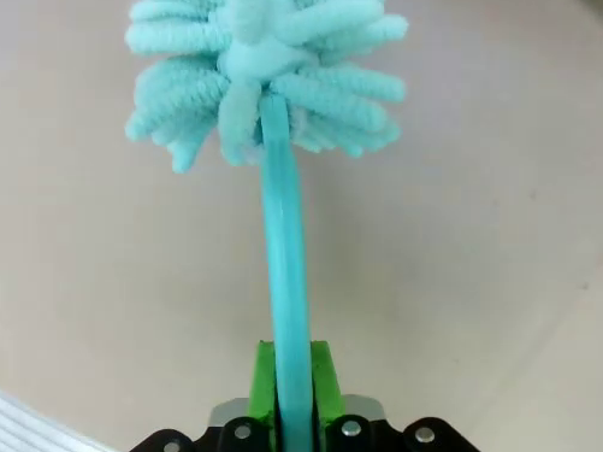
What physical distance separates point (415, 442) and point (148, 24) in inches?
5.06

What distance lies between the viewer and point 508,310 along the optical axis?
256 millimetres

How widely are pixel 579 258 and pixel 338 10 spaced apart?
0.245 meters

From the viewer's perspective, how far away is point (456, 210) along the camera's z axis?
9.46 inches

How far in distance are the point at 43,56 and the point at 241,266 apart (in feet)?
0.573

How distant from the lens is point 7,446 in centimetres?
44.9

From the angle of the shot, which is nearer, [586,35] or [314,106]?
[314,106]

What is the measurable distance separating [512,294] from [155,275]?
22.2 centimetres

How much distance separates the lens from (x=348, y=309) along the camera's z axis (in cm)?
25.3

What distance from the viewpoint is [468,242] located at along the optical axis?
0.803ft

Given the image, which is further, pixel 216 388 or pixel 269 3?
pixel 216 388

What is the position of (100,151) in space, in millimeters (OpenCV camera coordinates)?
(-114, -44, 227)

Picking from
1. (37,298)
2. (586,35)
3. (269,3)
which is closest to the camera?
(269,3)

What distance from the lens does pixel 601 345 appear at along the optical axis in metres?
0.266

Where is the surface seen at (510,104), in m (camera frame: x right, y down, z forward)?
(0.121, -0.072, 0.226)

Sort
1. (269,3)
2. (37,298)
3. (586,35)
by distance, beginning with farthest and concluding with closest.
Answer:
(37,298) > (586,35) > (269,3)

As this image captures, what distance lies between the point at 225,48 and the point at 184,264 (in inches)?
6.45

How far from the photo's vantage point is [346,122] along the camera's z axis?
0.358 feet

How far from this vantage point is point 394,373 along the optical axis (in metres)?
0.265

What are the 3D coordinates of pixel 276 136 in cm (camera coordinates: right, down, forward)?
(-0.6, -2.1, 10.3)

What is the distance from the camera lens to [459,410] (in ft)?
0.898

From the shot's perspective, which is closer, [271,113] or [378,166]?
[271,113]

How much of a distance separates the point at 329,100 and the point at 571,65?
208mm
